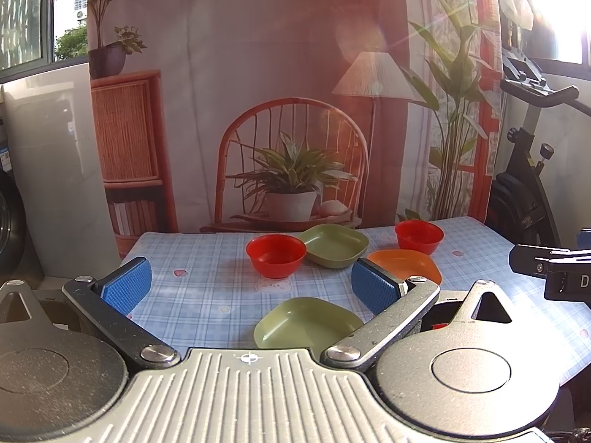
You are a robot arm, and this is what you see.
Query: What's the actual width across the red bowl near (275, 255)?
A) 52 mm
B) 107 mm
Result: B
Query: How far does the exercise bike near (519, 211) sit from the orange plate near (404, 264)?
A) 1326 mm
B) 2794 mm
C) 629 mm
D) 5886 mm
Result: C
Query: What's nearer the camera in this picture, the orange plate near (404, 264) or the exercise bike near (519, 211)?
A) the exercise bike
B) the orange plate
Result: B
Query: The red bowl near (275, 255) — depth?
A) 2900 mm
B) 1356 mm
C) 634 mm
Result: C
